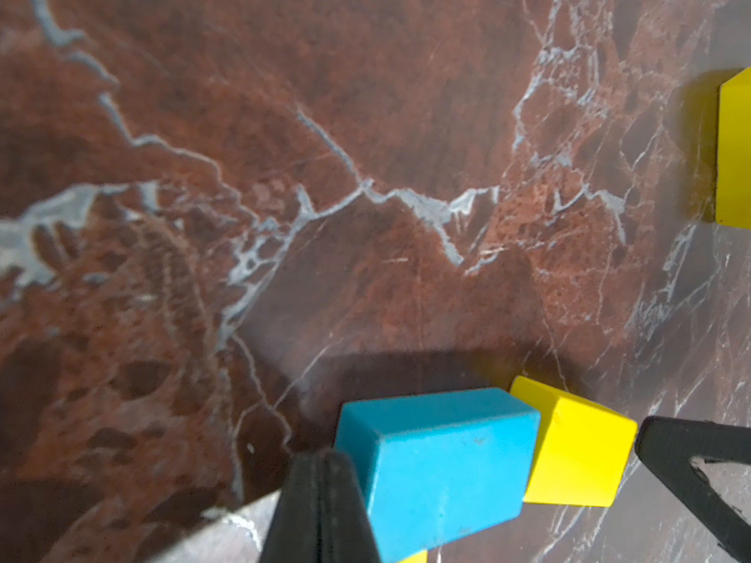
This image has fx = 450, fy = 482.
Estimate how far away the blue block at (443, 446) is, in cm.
10.8
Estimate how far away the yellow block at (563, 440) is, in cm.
12.6
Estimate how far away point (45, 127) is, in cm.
6.6
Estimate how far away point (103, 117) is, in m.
0.070
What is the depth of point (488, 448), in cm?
11.0
